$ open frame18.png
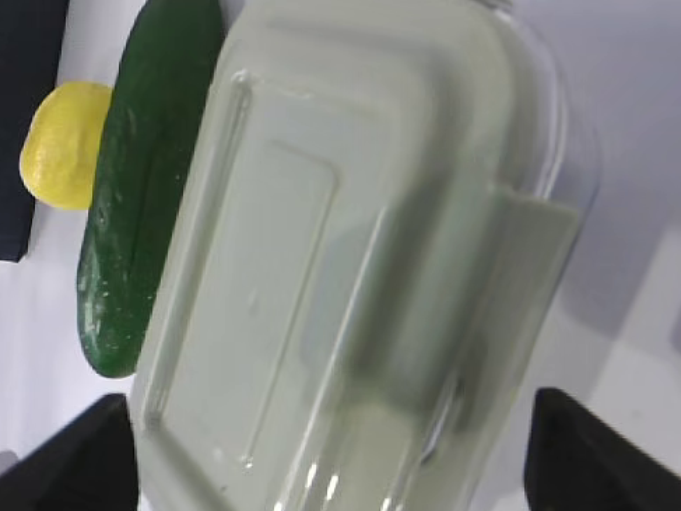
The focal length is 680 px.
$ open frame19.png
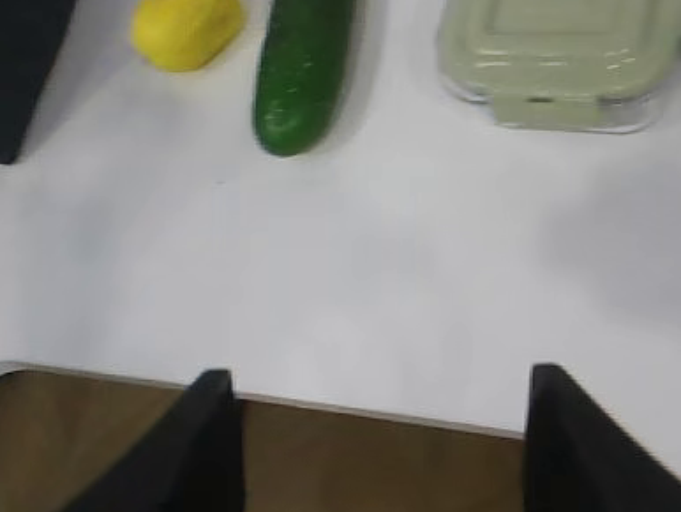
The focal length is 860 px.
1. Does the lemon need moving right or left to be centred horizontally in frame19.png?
right
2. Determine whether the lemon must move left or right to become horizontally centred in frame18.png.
right
